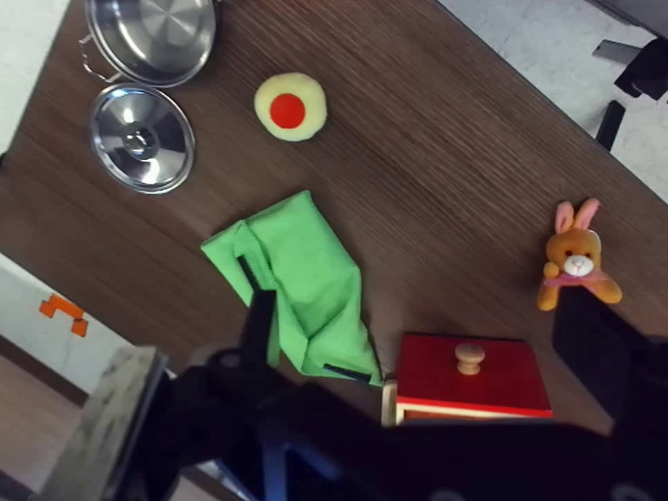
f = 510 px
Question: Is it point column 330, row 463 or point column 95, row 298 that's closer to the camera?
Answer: Point column 330, row 463

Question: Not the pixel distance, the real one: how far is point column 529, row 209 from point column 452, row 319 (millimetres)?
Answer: About 124 mm

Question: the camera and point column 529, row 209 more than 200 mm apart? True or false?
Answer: True

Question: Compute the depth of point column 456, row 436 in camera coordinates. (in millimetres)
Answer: About 90 mm

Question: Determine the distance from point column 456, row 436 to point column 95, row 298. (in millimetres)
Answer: About 550 mm

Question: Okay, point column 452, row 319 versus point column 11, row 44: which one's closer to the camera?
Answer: Point column 452, row 319

